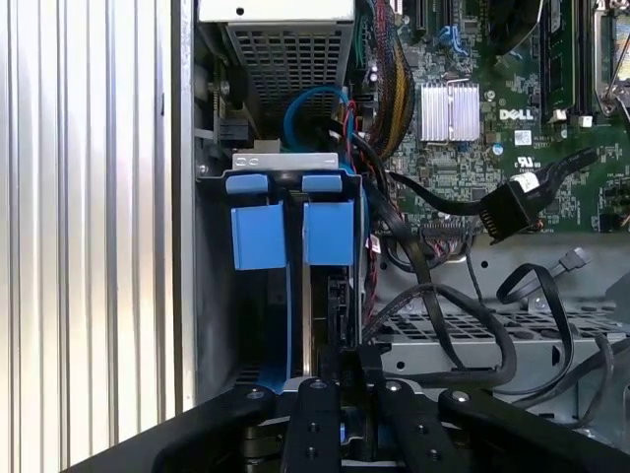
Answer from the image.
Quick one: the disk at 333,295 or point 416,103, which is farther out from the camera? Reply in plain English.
Point 416,103, it's more distant.
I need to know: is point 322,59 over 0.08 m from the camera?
Yes.
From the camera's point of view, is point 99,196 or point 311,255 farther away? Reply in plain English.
That's point 99,196.
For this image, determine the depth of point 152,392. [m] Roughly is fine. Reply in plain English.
0.32 m, roughly.
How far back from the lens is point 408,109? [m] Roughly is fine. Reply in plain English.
I'd say 0.22 m.
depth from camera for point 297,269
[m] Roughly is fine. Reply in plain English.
It's about 0.17 m away.
